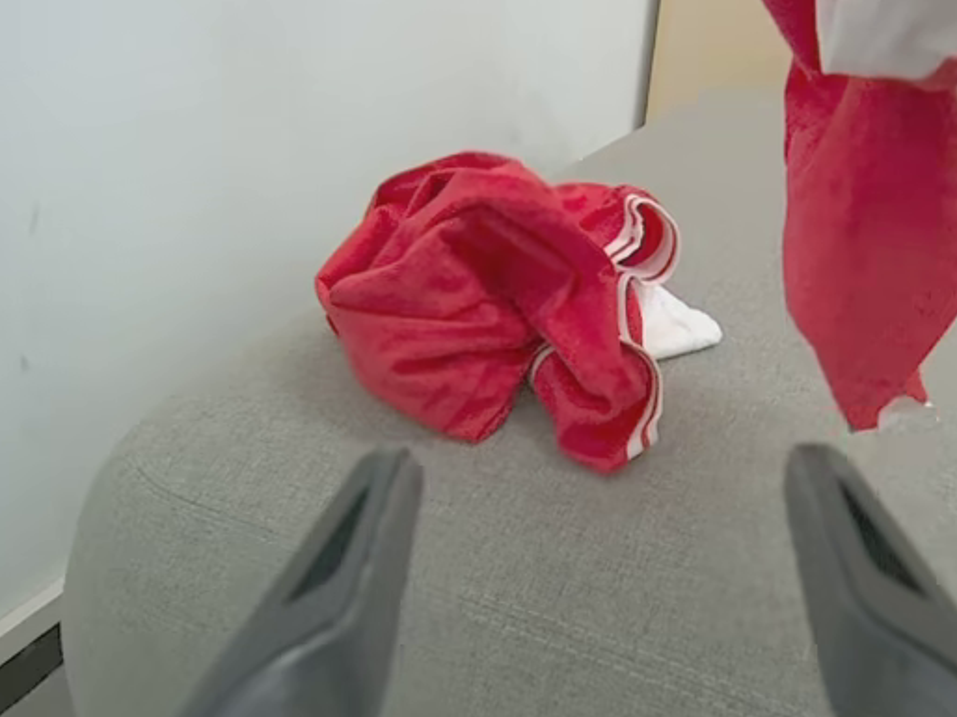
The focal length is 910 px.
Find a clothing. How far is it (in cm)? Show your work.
Location: (483, 280)
Opposite edges: (466, 440), (529, 170)
Size in the image = √((529 - 466)² + (440 - 170)²) = 277 px
Actual size ≈ 12.6 cm
Distance from the camera = focal length · actual size / size in the image = 910 · 12.6 / 277 = 41.4 cm
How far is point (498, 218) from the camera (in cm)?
40.7
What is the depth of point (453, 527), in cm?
39.1
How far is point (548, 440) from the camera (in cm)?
42.5
